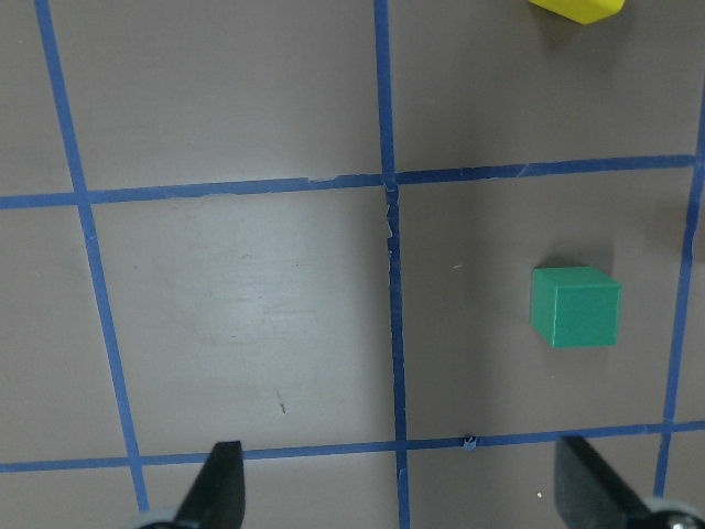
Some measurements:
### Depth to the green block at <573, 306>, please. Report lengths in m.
0.372 meters

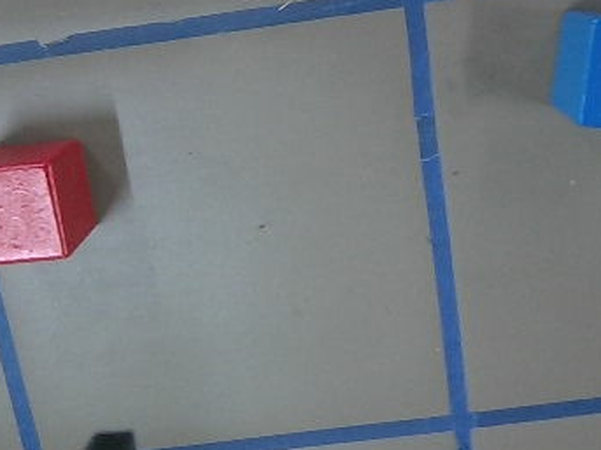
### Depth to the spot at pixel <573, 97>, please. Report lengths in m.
0.375 meters

